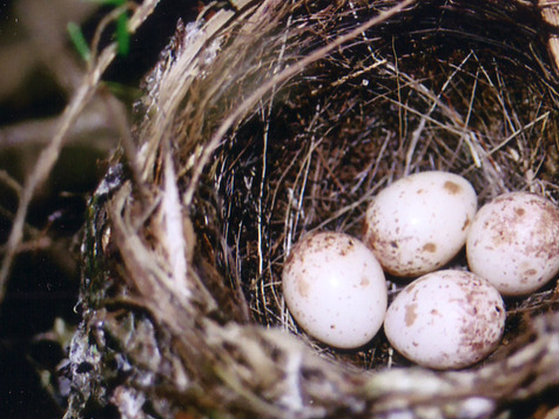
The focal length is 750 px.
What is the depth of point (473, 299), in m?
0.112
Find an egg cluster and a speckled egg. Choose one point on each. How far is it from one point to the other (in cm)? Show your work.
Egg cluster: pixel (418, 251), depth ≈ 11.9 cm
Speckled egg: pixel (446, 319), depth ≈ 11.1 cm
Difference across the image ≈ 1.1 cm
Depth difference = 11.9 - 11.1 = 0.8 cm
Total distance = √(difference across the image² + depth difference²) = √(1.1² + 0.8²) = 1.4 cm
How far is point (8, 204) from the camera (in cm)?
11.2
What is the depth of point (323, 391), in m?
0.088
